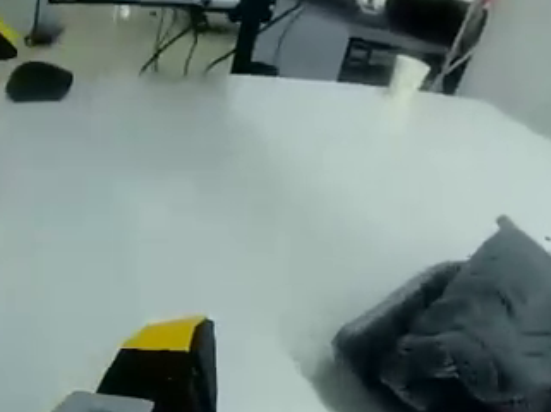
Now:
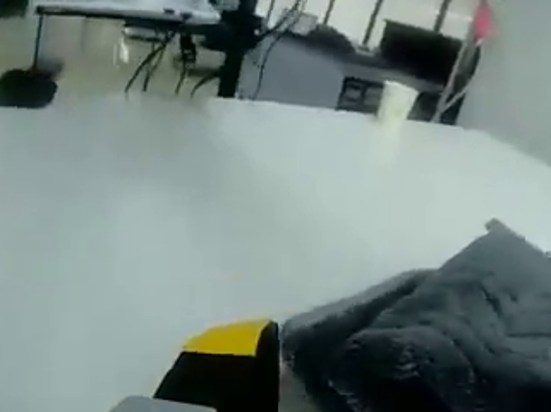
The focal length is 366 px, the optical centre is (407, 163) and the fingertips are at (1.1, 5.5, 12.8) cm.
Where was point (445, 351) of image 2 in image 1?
[477, 355]
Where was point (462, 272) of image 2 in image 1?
[480, 274]
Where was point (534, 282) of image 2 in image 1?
[541, 283]
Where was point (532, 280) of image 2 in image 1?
[539, 281]
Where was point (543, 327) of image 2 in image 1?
[547, 327]
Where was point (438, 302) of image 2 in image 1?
[464, 308]
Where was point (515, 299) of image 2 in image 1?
[525, 301]
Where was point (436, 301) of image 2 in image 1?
[463, 307]
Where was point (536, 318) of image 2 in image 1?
[542, 319]
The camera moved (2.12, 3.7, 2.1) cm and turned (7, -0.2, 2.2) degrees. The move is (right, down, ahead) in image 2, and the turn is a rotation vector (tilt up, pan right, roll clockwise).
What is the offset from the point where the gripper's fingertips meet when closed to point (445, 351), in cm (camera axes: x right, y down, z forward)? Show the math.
In image 1: (477, 355)
Lens distortion: too large to triangulate
Depth by eye ≈ 11.1 cm
Right of the camera ≈ 1.3 cm
Down from the camera ≈ 6.3 cm
Offset = (right, down, depth) - fingertips = (1.3, 6.3, 11.1) - (1.1, 5.5, 12.8) = (0.2, 0.8, -1.7) cm
Between the fingers? yes
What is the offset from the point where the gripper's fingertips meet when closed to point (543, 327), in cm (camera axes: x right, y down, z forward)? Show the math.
In image 1: (547, 327)
Lens distortion: too large to triangulate
Depth by eye ≈ 14.3 cm
Right of the camera ≈ 6.0 cm
Down from the camera ≈ 7.3 cm
Offset = (right, down, depth) - fingertips = (6.0, 7.3, 14.3) - (1.1, 5.5, 12.8) = (4.9, 1.8, 1.5) cm
Between the fingers? no
